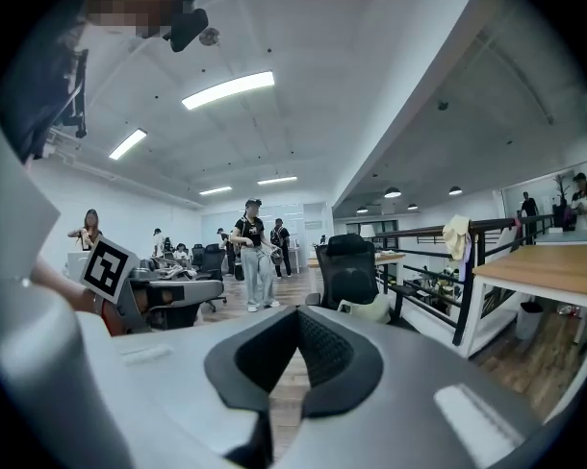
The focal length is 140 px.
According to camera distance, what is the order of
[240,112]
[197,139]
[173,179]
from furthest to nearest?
[173,179] > [197,139] > [240,112]

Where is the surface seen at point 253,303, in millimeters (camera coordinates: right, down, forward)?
(-618, 1057, 2072)

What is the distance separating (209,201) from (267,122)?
12.892 ft

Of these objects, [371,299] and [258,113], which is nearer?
[371,299]

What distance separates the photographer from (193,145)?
3159 millimetres

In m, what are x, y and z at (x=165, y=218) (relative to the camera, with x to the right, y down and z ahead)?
(-4.300, -0.548, 4.001)

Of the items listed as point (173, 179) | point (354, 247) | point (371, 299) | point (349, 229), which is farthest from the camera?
point (349, 229)

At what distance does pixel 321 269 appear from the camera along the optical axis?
1.174m

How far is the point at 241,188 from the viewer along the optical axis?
5275mm

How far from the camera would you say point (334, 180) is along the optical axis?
451.0 cm

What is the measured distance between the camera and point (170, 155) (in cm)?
321.9

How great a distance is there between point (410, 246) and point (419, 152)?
5.732 metres

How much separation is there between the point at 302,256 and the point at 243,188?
3.350m

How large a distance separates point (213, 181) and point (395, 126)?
565.4 centimetres

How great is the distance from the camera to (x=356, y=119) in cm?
206.4

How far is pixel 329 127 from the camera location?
10.197 feet

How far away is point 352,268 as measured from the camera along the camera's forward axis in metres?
1.120

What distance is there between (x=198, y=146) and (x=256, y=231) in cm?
337.5

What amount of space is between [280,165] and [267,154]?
67.7cm

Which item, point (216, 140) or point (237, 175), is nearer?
point (216, 140)

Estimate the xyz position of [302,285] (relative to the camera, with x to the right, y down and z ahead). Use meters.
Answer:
(0.204, 1.167, 3.171)

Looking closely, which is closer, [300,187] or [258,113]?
[258,113]

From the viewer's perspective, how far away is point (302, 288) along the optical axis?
2.977 metres
